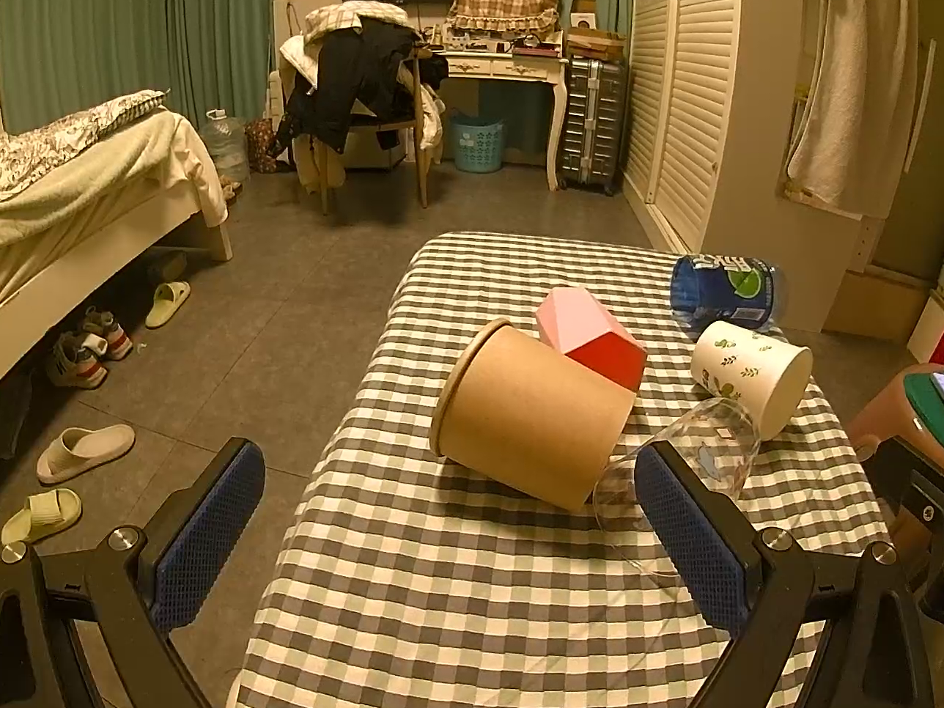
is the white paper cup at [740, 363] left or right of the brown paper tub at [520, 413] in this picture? Right
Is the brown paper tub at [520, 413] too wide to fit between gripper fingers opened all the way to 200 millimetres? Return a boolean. False
